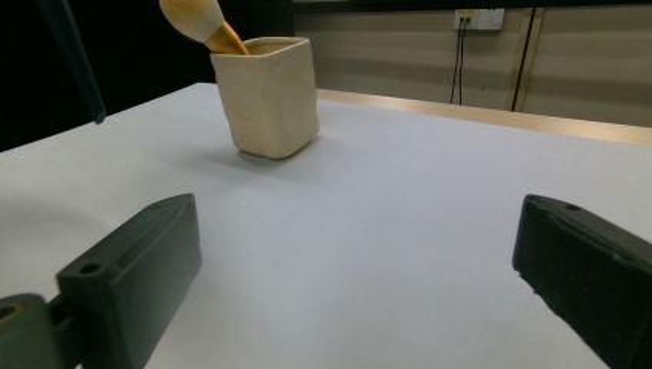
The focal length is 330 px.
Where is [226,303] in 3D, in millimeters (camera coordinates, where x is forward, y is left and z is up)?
(204, 60, -73)

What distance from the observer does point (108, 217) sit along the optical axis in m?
0.296

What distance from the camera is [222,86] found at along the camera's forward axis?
0.332m

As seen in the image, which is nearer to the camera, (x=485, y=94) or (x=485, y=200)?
(x=485, y=200)

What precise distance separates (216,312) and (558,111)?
58.19 inches

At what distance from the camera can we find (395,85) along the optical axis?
1529mm

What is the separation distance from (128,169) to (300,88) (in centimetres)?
21.3

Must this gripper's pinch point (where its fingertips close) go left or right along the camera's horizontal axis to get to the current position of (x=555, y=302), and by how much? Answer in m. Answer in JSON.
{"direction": "right", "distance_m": 0.046}

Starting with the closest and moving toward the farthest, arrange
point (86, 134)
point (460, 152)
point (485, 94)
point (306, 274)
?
1. point (306, 274)
2. point (460, 152)
3. point (86, 134)
4. point (485, 94)

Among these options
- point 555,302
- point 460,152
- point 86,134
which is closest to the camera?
point 555,302

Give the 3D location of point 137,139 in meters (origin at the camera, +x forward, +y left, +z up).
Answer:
(0.445, 0.251, 0.062)

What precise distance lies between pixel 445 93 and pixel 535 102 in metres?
0.344

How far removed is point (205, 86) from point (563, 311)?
2.168 ft

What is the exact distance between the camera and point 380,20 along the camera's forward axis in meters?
1.419

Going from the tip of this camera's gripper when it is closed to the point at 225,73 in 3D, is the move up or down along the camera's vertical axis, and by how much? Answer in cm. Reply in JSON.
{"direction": "up", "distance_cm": 11.6}

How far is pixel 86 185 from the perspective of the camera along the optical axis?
1.144 feet

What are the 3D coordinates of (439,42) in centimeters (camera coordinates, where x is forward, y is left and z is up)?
(134.5, -46.3, 57.8)

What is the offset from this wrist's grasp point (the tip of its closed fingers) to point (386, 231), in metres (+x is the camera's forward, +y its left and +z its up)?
(0.133, -0.036, -0.026)

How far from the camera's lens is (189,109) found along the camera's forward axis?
20.81 inches

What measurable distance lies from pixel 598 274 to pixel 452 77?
148.1cm

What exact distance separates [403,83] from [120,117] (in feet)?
4.080

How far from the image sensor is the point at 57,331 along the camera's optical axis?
53 millimetres

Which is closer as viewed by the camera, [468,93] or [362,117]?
[362,117]

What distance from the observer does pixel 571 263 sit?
7.3 cm

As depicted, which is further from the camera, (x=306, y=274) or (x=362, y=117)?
(x=362, y=117)

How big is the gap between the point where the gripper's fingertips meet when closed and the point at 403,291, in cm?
11.0

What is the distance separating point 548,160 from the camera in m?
0.302
